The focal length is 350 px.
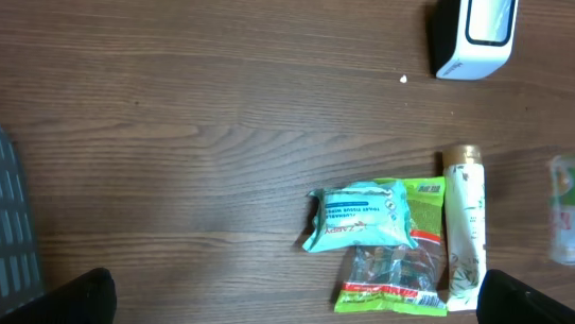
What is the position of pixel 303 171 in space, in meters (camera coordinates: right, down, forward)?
(0.021, 0.012, 0.431)

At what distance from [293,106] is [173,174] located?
0.169m

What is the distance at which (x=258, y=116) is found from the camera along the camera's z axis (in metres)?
0.429

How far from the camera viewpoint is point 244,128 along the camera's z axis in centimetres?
42.3

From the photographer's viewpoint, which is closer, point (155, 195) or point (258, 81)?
point (155, 195)

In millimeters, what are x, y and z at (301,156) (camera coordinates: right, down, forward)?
(18, -7, 434)

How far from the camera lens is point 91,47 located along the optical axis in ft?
1.306

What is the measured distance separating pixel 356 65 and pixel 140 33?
0.278 metres

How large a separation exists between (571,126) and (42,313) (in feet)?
2.296

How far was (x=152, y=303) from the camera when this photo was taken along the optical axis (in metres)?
0.369

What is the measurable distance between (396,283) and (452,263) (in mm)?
83

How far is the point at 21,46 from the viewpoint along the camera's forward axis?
381mm

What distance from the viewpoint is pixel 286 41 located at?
1.491ft

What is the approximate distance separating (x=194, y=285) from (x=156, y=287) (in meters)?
0.040

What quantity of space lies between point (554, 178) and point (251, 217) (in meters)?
0.330

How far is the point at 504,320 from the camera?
7.7 cm

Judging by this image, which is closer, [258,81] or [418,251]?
[418,251]

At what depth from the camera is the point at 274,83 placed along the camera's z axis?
441 mm

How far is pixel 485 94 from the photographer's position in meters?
0.515

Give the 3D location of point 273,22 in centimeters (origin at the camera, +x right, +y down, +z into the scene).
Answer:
(-1.9, -18.3, 45.5)

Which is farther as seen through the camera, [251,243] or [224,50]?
[224,50]

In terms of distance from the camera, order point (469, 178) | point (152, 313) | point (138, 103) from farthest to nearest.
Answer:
point (469, 178) > point (138, 103) > point (152, 313)

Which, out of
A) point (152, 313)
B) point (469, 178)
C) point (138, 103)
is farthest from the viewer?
point (469, 178)
